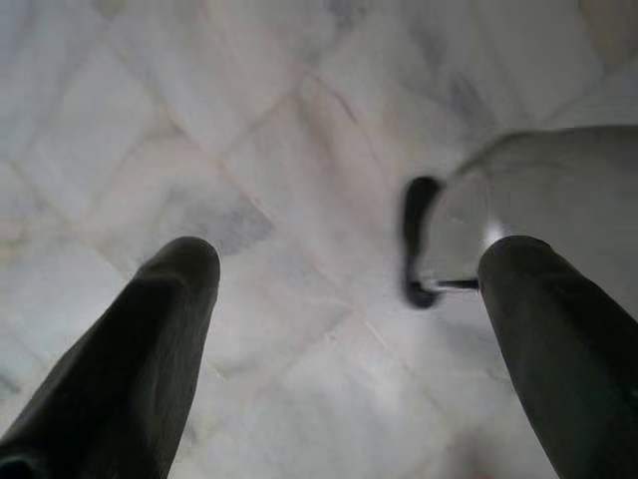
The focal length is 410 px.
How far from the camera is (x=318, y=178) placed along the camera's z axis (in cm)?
59.1

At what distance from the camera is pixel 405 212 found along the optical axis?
0.59 meters

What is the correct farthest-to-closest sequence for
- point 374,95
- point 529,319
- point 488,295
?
1. point 374,95
2. point 488,295
3. point 529,319

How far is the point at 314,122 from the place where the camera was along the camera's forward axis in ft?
1.90

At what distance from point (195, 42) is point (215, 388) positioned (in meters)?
0.52

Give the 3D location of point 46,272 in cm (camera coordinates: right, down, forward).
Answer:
(-44.6, 5.6, 65.0)

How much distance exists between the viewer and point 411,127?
570 mm

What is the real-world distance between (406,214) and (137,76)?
0.44 metres

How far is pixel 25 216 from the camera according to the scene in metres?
0.64

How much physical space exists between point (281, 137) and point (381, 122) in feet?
0.47

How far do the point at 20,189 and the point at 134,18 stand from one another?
0.32 metres

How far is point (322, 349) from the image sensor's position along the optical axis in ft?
2.05

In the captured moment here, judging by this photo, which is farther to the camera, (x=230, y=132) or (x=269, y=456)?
(x=269, y=456)

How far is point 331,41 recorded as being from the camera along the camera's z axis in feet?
1.84

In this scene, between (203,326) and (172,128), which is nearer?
(203,326)

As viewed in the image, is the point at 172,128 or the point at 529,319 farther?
the point at 172,128

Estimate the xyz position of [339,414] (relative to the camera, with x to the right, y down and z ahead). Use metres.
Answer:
(0.026, 0.278, 0.638)

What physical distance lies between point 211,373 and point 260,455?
15.8 cm

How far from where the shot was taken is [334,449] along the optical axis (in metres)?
0.65

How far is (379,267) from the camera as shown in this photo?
1.974 feet

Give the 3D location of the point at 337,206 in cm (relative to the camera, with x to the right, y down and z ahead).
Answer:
(2.1, -4.7, 59.5)

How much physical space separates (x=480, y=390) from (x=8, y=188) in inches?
31.57

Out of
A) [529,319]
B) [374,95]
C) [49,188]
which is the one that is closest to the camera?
[529,319]
